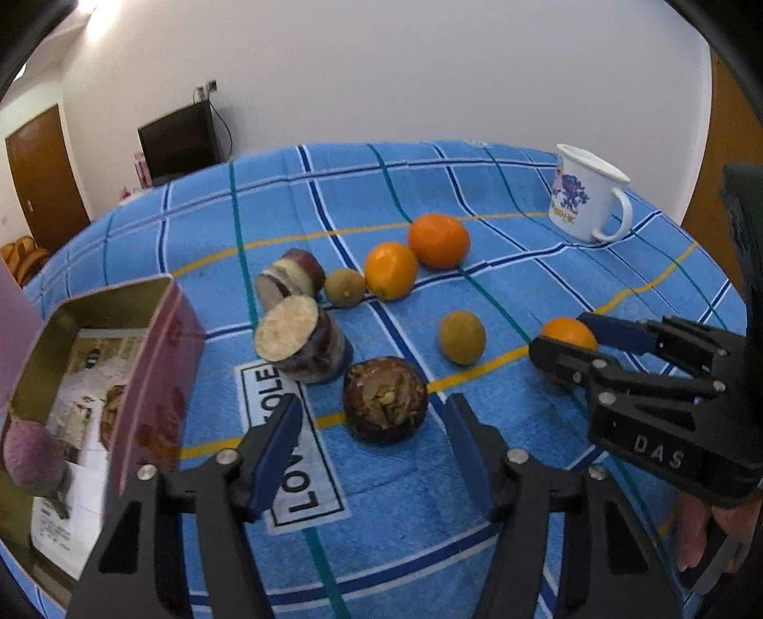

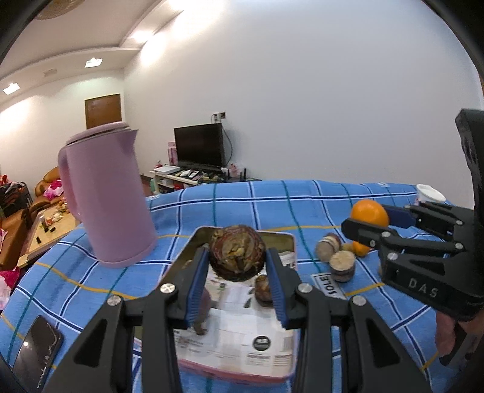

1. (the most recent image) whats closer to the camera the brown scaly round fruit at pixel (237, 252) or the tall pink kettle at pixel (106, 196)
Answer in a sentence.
The brown scaly round fruit is nearer the lens.
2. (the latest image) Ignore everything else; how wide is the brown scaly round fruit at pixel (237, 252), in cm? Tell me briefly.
Around 3.5 cm, I'd say.
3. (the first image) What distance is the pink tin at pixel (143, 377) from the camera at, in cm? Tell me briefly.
Roughly 10.1 cm.
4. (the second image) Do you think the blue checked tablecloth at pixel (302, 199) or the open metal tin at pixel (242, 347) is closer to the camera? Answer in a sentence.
The closer one is the open metal tin.
